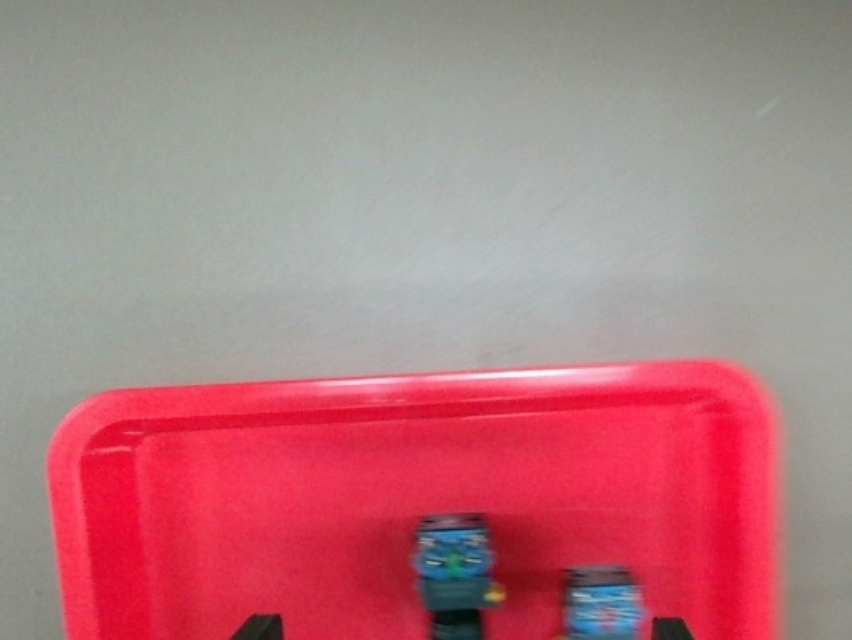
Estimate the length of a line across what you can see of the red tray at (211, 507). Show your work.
Actual size ≈ 33.1 cm
Edges: (63, 597), (777, 560)
Size in the image = √((777 − 63)² + (597 − 560)²) = 715 px
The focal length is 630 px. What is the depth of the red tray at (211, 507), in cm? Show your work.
Depth = focal length × actual size ÷ size in the image = 630 × 33.1 ÷ 715 = 29.2 cm
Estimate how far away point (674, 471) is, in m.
0.324
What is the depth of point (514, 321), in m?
0.311
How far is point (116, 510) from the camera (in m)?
0.289
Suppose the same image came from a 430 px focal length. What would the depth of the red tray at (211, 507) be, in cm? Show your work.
Depth = focal length × actual size ÷ size in the image = 430 × 33.1 ÷ 715 = 19.9 cm
